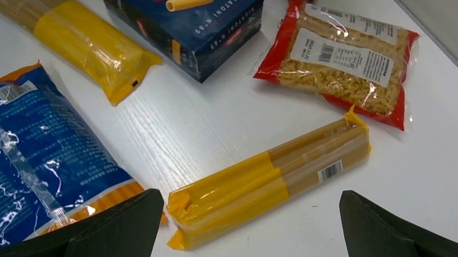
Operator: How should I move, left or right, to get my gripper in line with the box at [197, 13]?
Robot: left
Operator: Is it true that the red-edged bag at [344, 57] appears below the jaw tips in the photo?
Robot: no
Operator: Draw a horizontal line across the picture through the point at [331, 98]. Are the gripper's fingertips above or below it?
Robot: below
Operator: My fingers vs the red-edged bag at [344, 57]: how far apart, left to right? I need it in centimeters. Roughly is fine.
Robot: 12 centimeters to the right
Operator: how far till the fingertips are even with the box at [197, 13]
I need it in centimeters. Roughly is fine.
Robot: 32 centimeters
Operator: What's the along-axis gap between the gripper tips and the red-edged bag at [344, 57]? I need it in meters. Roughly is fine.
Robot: 0.30 meters
